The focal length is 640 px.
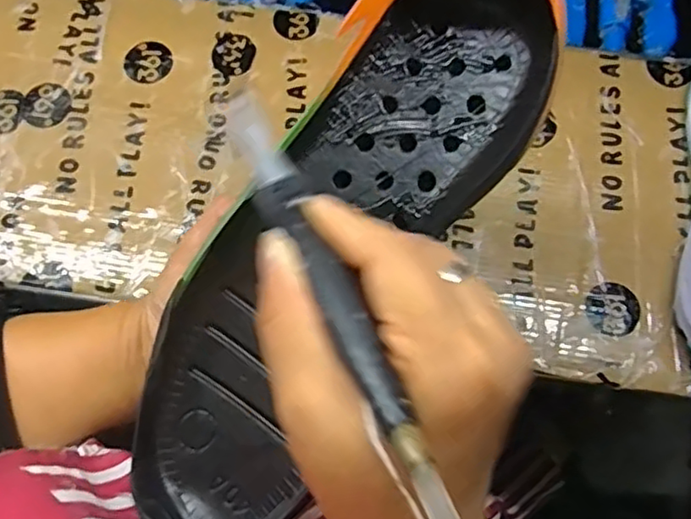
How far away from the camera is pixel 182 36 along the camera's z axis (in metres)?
0.467

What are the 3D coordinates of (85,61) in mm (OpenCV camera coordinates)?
(-185, -140, 462)

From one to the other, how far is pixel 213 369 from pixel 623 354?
9.56 inches

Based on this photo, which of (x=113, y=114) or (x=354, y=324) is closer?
(x=354, y=324)

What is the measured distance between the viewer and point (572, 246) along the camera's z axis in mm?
407

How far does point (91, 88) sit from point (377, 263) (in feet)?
1.166

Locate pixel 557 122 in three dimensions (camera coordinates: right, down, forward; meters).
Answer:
(0.143, -0.092, 0.436)

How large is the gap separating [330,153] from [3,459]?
17.7 cm

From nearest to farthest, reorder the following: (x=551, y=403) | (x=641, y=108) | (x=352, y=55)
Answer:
(x=352, y=55), (x=641, y=108), (x=551, y=403)

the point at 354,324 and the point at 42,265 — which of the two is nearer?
the point at 354,324

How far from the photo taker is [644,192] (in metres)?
0.418

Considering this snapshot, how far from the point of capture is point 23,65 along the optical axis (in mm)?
463

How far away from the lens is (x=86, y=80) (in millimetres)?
458

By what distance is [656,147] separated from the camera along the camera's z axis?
428mm

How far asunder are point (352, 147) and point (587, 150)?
21.5cm

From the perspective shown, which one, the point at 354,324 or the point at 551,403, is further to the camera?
the point at 551,403

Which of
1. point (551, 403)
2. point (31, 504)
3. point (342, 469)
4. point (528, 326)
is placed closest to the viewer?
point (342, 469)

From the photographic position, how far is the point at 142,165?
1.425 feet

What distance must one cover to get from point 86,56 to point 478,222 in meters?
0.300

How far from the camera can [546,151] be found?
1.409 feet

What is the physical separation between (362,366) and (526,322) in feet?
0.796

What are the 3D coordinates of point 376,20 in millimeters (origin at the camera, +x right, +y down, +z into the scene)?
(13, -100, 274)

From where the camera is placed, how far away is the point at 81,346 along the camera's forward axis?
32.5 centimetres
